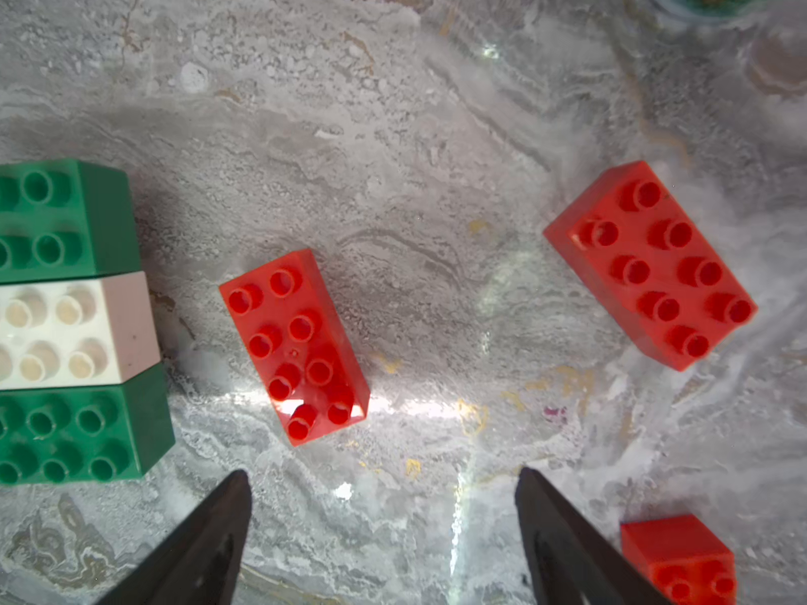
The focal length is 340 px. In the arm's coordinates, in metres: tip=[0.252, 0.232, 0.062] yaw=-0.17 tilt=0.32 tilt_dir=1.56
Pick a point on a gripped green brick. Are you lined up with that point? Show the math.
Gripped green brick: at (35, 221)
Where the gripper would land: (388, 404)
Gap right in the picture ≈ -0.103 m
Gap up in the picture ≈ 0.069 m
Picture right, in the arm's axes = (cos(yaw), sin(yaw)) = (cos(-0.17), sin(-0.17)) = (0.986, -0.169)
Picture up, in the arm's axes = (-sin(yaw), cos(yaw)) = (0.169, 0.986)
Move = gap right × picture right + gap up × picture up = -0.103 × (0.986, -0.169) + 0.069 × (0.169, 0.986) = (-0.090, 0.085) m
Target = tip + move = (0.252, 0.232) + (-0.090, 0.085) = (0.162, 0.317) m
Distance to move = √((-0.090)² + 0.085²) = 0.124 m
Lined up (within 0.02 m)? 0.124 ≥ 0.02, so no
